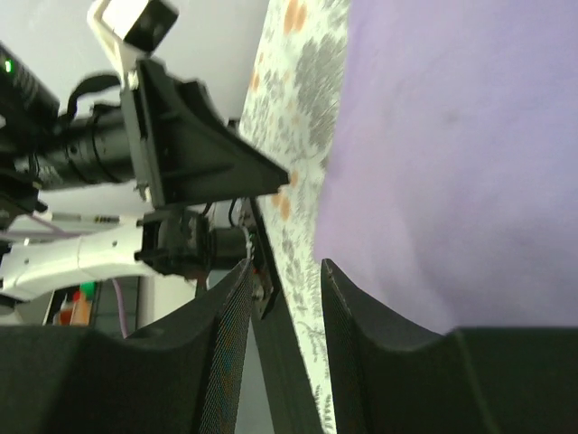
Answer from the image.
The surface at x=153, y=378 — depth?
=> 5.0 centimeters.
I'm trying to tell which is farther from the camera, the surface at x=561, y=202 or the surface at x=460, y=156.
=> The surface at x=460, y=156 lies farther out.
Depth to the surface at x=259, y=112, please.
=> The surface at x=259, y=112 sits about 53.8 centimeters away.
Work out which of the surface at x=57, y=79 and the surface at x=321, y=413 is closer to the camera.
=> The surface at x=321, y=413, it seems.
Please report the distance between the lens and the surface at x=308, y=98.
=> The surface at x=308, y=98 sits about 37.3 centimeters away.
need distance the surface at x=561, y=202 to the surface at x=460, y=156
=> approx 5.7 centimeters
